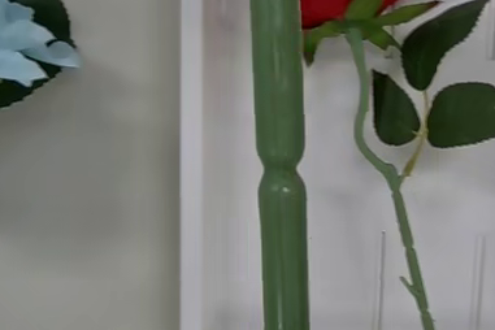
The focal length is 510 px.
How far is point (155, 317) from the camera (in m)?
0.339
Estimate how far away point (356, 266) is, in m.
0.316
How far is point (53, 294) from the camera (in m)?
0.344
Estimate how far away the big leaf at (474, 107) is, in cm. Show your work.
True size ≈ 3.0 cm
Endpoints: (471, 81), (480, 142)
Size in pixels = √((480 − 471)² + (142 − 81)²) = 62 px
Distance from the camera = focal length × true size ÷ size in pixels = 510 × 3.0 ÷ 62 = 24.7 cm
